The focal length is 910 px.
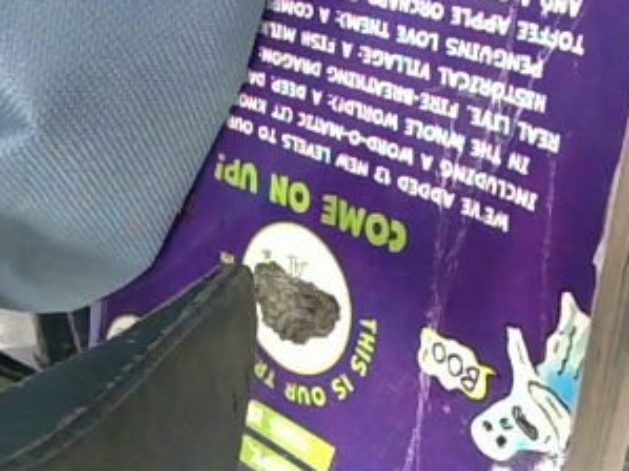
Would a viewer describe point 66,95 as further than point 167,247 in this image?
No

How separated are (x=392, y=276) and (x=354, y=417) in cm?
3.0

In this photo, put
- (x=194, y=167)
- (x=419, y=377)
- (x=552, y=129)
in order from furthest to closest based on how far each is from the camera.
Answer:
(x=194, y=167) → (x=419, y=377) → (x=552, y=129)

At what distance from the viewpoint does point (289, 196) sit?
17.1cm

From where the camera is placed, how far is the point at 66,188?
0.567 feet

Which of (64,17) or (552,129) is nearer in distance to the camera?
(552,129)

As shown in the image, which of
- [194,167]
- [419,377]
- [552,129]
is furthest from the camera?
[194,167]

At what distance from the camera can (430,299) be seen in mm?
153

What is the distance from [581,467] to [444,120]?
5.9 centimetres

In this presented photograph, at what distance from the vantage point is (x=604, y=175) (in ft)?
0.411

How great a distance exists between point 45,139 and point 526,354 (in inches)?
3.55

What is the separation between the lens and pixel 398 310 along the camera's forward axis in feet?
0.518

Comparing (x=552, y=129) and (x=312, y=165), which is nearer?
(x=552, y=129)

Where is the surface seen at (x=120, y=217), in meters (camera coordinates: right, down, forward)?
(-0.036, -0.004, 0.181)

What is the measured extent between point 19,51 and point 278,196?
1.97 inches

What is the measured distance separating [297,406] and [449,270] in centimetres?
4.9

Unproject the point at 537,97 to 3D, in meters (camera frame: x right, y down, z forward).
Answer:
(0.033, -0.020, 0.130)

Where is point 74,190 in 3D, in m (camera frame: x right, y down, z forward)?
(-0.042, -0.009, 0.173)

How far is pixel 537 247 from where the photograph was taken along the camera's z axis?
13.5 centimetres

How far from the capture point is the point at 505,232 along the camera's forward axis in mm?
139

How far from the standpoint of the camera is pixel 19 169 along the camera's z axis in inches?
6.61

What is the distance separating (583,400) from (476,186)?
0.037 metres

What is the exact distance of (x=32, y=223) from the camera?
0.581 feet
